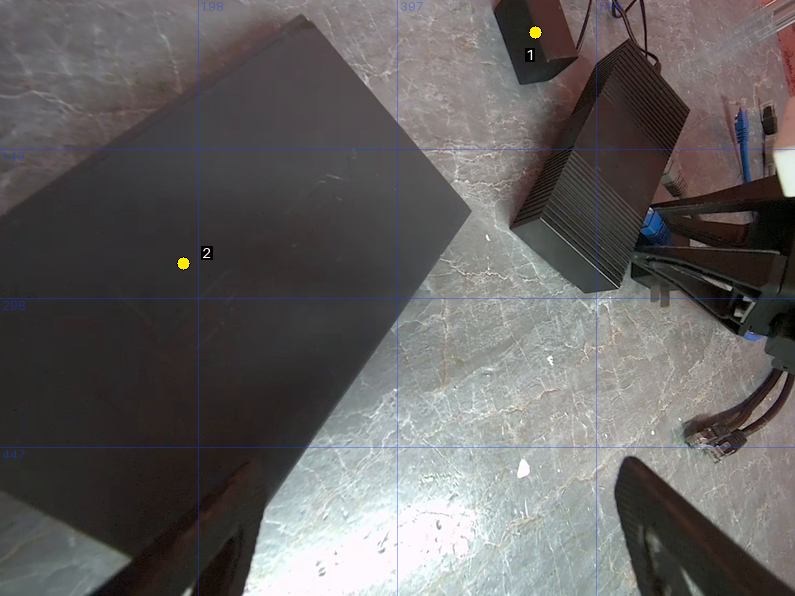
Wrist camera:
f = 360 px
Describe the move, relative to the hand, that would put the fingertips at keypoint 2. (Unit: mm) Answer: 78 mm left; 41 mm up; 40 mm forward
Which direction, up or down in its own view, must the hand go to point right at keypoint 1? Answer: up
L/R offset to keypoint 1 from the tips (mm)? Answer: 62 mm right
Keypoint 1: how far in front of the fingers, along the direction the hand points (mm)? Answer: 198 mm
